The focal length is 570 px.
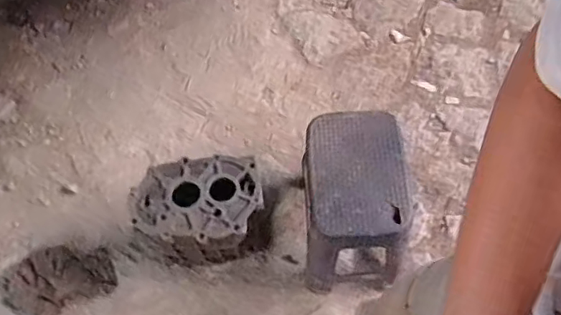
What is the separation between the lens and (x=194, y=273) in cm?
140.5

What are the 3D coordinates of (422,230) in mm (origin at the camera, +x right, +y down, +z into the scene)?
(357, 185, 1424)

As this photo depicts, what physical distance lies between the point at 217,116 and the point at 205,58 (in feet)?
0.670

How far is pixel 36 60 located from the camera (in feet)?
5.450

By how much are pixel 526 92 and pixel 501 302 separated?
13.0 cm

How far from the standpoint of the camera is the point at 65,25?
1700 mm

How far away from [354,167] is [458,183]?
0.457 m

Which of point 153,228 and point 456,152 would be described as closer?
point 153,228

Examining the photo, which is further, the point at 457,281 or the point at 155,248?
the point at 155,248

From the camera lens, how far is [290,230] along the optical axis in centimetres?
143.9

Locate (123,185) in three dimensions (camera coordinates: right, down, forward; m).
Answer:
(-0.421, 0.076, 1.523)

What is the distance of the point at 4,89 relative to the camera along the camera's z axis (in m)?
1.617

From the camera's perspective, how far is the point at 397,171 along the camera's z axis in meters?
1.176

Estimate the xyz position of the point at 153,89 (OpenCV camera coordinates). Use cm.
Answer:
(-37.3, -20.1, 166.1)

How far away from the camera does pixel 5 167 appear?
60.43 inches

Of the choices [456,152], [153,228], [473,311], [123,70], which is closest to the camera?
[473,311]

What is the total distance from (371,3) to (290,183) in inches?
26.67

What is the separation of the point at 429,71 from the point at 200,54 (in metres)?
0.680

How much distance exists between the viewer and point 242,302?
138.2 centimetres

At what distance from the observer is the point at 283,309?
54.13 inches

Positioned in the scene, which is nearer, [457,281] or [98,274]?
[457,281]

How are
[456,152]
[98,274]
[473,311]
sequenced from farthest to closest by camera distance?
[456,152]
[98,274]
[473,311]

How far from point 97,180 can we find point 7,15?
56.3 centimetres
